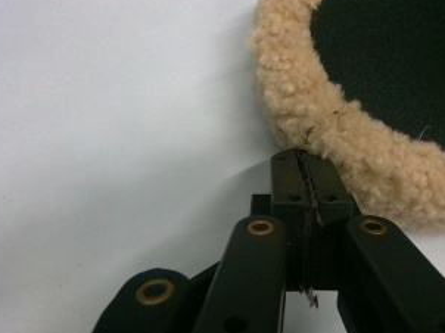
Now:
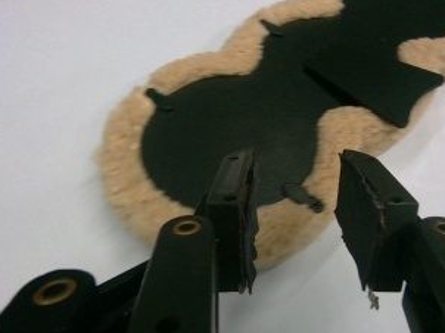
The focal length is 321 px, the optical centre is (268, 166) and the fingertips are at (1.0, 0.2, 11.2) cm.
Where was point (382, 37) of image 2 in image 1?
out of view
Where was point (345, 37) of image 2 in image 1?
out of view
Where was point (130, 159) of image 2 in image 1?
[306, 51]
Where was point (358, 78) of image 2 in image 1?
out of view
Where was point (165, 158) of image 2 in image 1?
[346, 59]
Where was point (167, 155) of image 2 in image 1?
[348, 57]
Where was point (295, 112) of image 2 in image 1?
out of view
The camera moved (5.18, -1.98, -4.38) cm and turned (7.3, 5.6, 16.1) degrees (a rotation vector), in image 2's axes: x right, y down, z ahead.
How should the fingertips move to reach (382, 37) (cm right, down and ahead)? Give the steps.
Match in image 1: out of view, so can't triangulate
Depth by eye ≈ 21.3 cm
Right of the camera = (x − centre x) × depth / focal length = (382 − 268) × 21.3 / 321 = 7.6 cm
Down from the camera = (y − centre y) × depth / focal length = (37 − 166) × 21.3 / 321 = -8.6 cm
From the fingertips = (right, down, depth) − fingertips = (7.6, -8.6, 21.3) − (1.0, 0.2, 11.2) = (6.6, -8.8, 10.1) cm
Between the fingers? no
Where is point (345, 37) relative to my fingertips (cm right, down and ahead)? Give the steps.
Match in image 1: out of view, so can't triangulate
Depth by eye ≈ 21.1 cm
Right of the camera = (x − centre x) × depth / focal length = (345 − 268) × 21.1 / 321 = 5.1 cm
Down from the camera = (y − centre y) × depth / focal length = (37 − 166) × 21.1 / 321 = -8.5 cm
From the fingertips = (right, down, depth) − fingertips = (5.1, -8.5, 21.1) − (1.0, 0.2, 11.2) = (4.1, -8.7, 9.9) cm
Between the fingers? no
